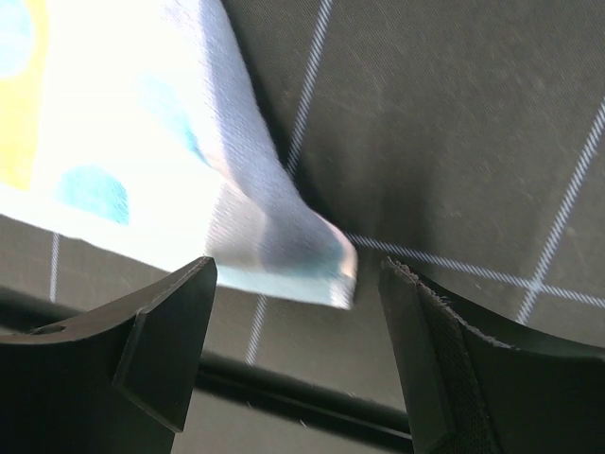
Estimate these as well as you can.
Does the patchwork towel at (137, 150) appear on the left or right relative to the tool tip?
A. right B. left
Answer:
B. left
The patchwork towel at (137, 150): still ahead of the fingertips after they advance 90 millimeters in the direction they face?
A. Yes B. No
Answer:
B. No
